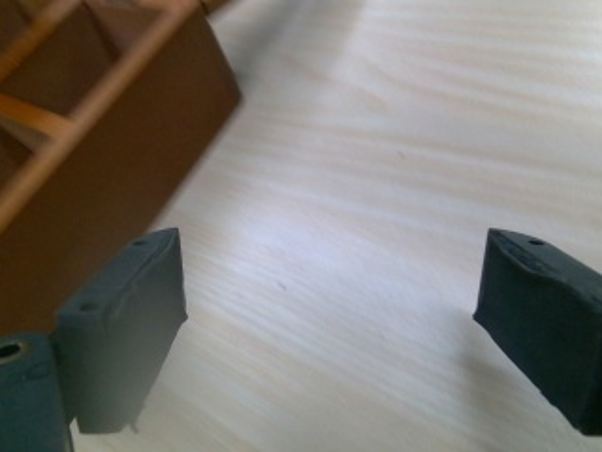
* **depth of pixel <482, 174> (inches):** 5.7
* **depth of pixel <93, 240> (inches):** 5.7
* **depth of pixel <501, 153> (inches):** 5.8
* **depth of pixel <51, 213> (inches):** 5.0
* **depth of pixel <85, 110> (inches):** 5.1
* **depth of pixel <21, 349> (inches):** 2.3
